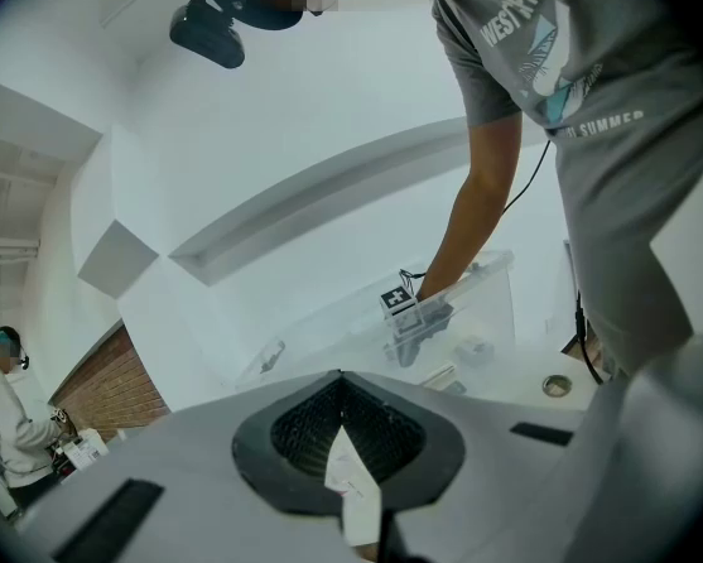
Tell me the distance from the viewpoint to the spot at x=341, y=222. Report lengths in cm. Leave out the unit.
69.4
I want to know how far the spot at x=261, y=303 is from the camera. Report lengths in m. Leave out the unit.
0.708
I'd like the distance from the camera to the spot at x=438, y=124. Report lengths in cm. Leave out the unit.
53.6
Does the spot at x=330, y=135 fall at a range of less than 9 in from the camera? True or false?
False
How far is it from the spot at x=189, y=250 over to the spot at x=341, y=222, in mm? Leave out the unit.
601
